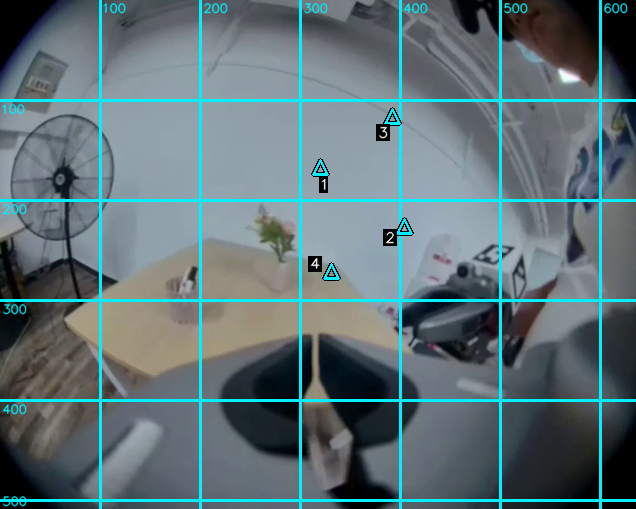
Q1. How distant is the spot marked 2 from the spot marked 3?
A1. 99.7 cm.

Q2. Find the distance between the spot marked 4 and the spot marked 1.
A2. 75.6 cm.

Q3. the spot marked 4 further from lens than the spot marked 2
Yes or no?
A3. No.

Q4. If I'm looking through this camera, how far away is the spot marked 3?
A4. 107.2 cm.

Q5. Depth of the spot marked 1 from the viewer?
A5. 107.2 cm.

